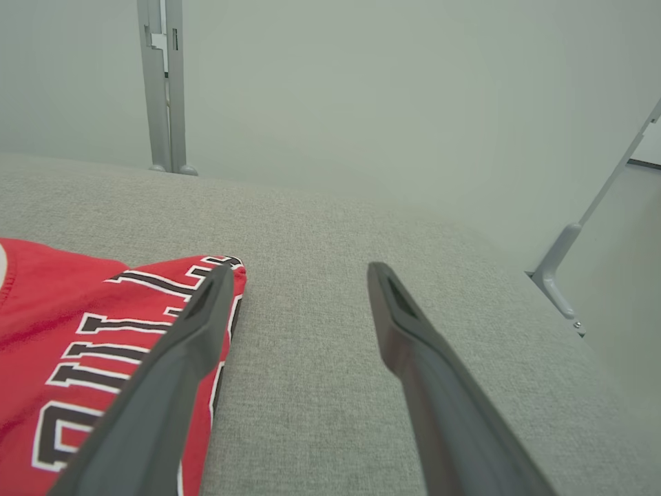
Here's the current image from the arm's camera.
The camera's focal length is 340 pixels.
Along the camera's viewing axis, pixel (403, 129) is 729 mm out.
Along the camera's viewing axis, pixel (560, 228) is 919 mm out.
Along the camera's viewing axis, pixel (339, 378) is 218 mm out.
